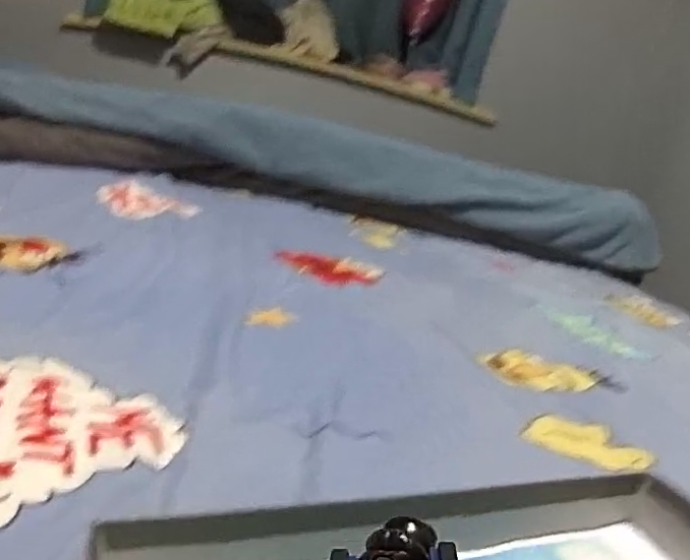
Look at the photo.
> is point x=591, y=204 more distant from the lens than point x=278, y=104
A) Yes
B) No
B
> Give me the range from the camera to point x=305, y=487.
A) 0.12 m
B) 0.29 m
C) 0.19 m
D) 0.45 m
B
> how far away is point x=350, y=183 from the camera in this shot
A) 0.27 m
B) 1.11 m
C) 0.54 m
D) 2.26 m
B
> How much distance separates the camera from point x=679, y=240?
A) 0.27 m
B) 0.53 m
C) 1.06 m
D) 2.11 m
D
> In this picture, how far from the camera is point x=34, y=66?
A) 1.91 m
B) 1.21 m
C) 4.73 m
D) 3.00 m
A
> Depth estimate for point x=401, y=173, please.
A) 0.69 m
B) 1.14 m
B
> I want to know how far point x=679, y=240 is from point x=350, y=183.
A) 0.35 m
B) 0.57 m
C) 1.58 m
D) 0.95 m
C
